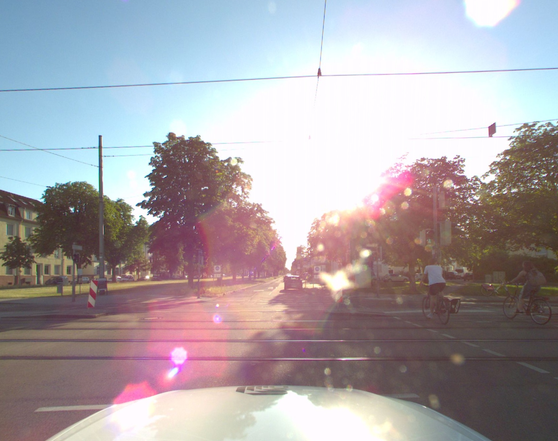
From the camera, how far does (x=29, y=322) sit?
9.49m

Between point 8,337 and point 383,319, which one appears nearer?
point 8,337

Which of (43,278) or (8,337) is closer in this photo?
(8,337)

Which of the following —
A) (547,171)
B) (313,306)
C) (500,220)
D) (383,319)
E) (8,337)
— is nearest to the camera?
(8,337)

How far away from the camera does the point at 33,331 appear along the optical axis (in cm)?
764

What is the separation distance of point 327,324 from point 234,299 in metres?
10.9

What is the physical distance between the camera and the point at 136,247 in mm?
58292

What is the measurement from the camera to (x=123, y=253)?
55.9m

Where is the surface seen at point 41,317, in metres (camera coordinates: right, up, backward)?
(-8.27, -3.30, -10.23)

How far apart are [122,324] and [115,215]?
5123 centimetres

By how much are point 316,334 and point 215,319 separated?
3.99 m

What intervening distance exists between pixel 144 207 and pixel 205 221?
5443 mm

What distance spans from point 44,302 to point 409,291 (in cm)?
2355

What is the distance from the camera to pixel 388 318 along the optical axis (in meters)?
10.1

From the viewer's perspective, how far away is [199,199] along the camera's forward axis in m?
25.3

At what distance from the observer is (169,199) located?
85.1 feet

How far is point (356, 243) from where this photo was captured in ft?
85.2

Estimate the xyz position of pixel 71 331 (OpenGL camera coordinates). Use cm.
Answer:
(-546, -284, -773)

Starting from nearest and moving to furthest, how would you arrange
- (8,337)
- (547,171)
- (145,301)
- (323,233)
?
(8,337) < (145,301) < (547,171) < (323,233)

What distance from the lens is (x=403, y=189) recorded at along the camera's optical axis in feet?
72.3

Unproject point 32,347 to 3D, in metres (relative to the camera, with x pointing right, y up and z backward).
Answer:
(-4.99, -2.50, -5.85)

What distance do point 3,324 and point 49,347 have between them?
525 centimetres

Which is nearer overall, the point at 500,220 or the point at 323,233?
the point at 500,220
